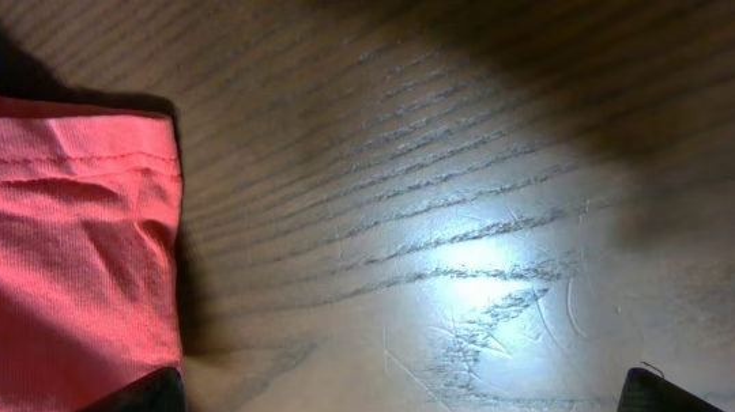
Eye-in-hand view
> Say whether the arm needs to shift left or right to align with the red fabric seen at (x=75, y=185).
left
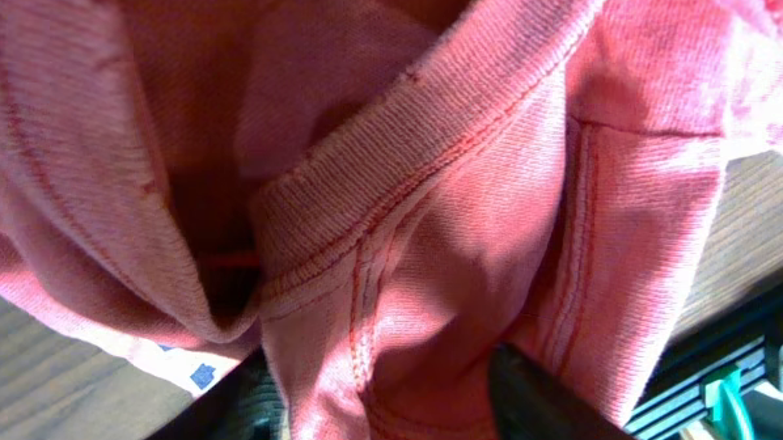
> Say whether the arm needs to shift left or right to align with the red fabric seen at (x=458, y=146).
right
